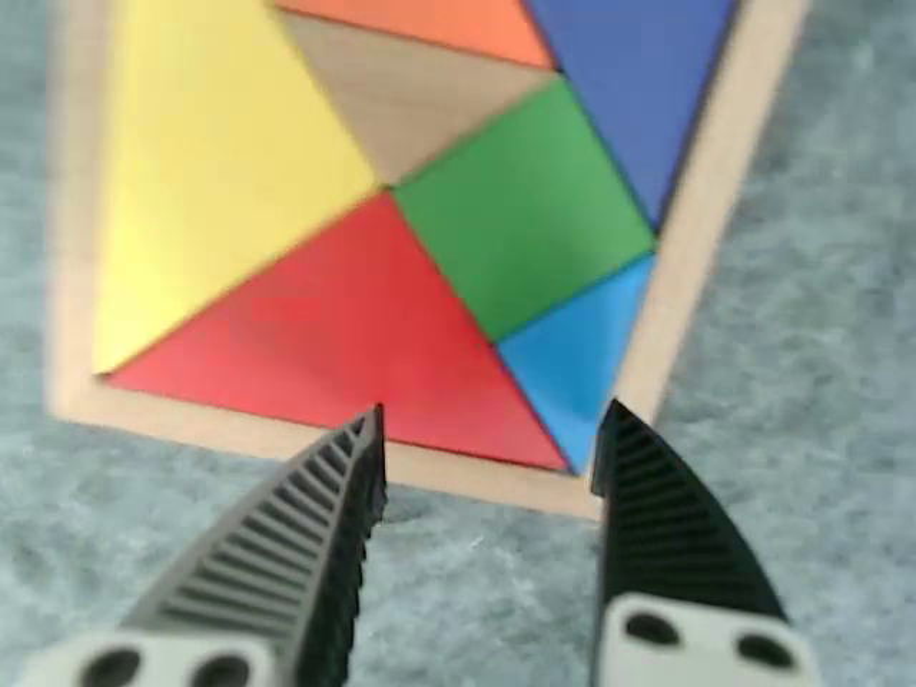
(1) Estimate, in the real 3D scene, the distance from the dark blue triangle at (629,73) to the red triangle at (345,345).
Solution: 0.072 m
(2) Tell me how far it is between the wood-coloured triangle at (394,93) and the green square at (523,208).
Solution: 0.030 m
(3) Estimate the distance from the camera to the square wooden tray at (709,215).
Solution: 0.117 m
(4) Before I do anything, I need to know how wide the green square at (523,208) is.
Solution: 0.036 m
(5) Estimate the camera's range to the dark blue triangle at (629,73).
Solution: 0.111 m
